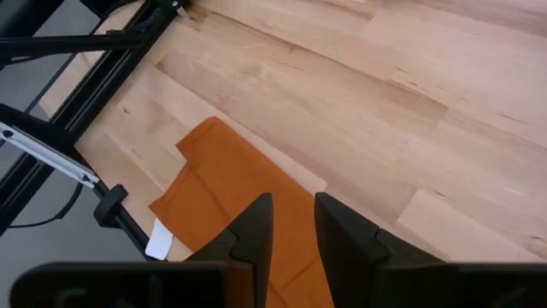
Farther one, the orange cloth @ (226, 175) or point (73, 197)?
Point (73, 197)
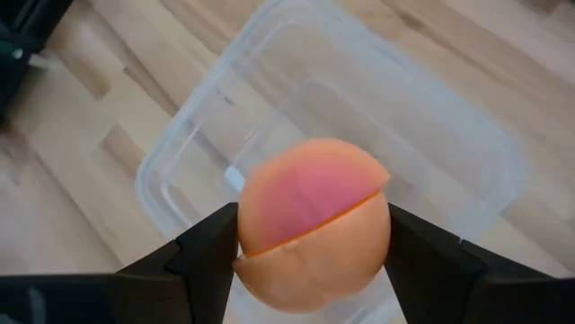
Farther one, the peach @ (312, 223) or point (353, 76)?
Point (353, 76)
